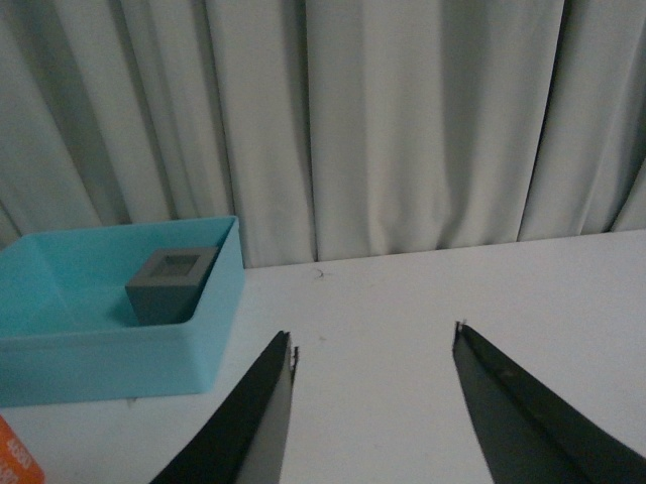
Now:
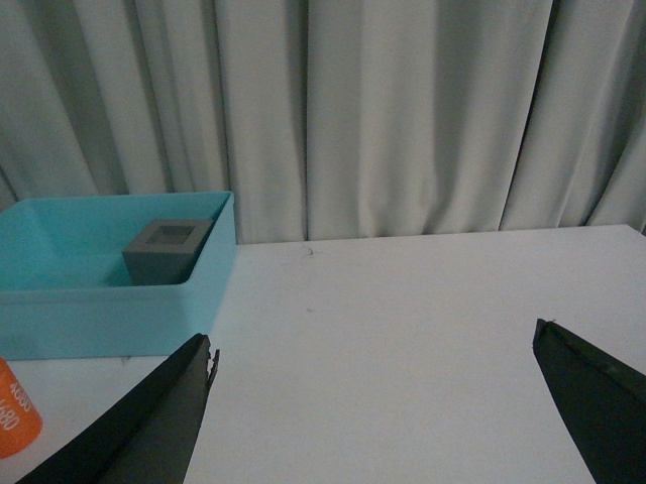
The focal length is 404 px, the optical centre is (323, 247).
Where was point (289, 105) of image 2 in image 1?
[291, 124]
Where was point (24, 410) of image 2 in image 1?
[23, 467]
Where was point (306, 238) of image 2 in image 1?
[316, 259]
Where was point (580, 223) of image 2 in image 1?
[604, 229]
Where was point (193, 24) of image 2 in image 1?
[188, 47]
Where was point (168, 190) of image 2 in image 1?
[170, 215]
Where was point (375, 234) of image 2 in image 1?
[388, 251]
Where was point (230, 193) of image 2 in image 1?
[235, 217]
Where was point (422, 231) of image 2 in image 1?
[436, 246]
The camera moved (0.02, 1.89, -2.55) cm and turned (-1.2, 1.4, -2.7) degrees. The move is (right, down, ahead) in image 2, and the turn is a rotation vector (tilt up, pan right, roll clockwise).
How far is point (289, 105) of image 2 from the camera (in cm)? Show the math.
Same point in image 1: (291, 124)
Lens distortion: small
With the camera's turn undone = (291, 124) rotated by (1.2, -1.4, 2.7) degrees = (287, 113)
Parallax in y = 113 - 105 = 8 px, too small to triangulate
Estimated depth ≈ 53.5 cm
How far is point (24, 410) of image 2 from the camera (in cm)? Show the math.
Same point in image 1: (23, 467)
Lens distortion: small
With the camera's turn undone = (23, 467) rotated by (1.2, -1.4, 2.7) degrees = (1, 446)
Parallax in y = 446 - 410 = 36 px
Pixels from centre = 446 - 247 = 199 px
Depth = (focal length * move down - pixels from centre * move ahead) / parallax = (404 * 1.89 - 199 * (-2.55)) / 36 = (763.56 - (-507.45)) / 36 = 1271.01 / 36 = 35.3 cm
